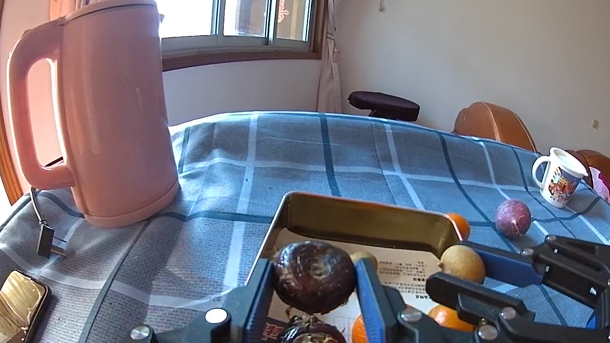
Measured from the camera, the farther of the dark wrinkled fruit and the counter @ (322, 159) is the counter.
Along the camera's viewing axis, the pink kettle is 18.4 cm out.
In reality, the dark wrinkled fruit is 3.7 cm wide.
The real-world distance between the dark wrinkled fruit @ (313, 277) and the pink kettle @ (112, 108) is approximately 24.0 cm.
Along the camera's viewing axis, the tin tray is 22.7 cm out.
